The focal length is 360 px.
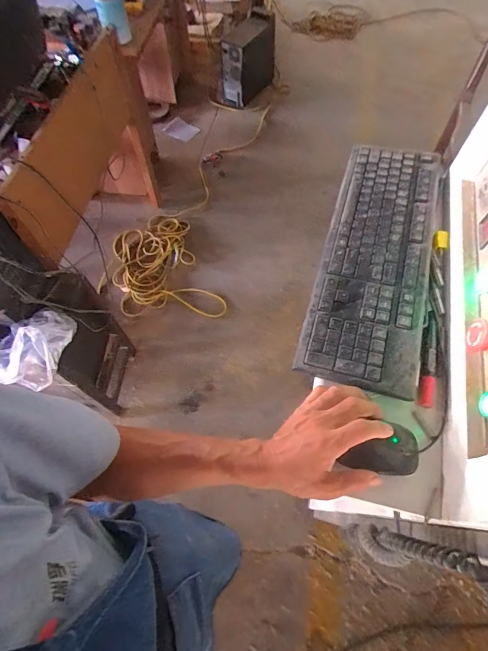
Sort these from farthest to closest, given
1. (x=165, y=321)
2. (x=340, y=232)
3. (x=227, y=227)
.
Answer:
(x=227, y=227) → (x=165, y=321) → (x=340, y=232)

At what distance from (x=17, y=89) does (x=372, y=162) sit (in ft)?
3.884

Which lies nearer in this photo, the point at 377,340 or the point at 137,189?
the point at 377,340

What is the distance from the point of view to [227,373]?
1591 millimetres

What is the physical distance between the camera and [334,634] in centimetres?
114.9

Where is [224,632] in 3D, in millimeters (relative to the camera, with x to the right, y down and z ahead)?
(-63, 999, 1169)

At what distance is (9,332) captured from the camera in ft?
3.262

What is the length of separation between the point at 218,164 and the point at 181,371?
4.408 feet

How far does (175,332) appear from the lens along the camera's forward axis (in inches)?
67.17

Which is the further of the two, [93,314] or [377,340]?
[93,314]

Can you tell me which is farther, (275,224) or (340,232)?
(275,224)

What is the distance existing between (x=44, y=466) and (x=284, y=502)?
1.238 metres

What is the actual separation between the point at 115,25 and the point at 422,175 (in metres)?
1.405

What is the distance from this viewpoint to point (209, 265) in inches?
75.17

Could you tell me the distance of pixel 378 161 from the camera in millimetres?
629

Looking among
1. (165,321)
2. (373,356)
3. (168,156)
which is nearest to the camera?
(373,356)

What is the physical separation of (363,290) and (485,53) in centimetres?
138.1

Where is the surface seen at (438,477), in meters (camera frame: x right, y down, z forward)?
(0.225, 0.176, 0.416)

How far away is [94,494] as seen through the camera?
0.431 meters

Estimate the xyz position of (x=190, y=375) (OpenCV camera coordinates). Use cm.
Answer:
(-23.7, 21.9, 158.9)

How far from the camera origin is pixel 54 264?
1096 mm

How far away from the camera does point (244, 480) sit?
41.1cm

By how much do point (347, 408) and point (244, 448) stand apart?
132mm
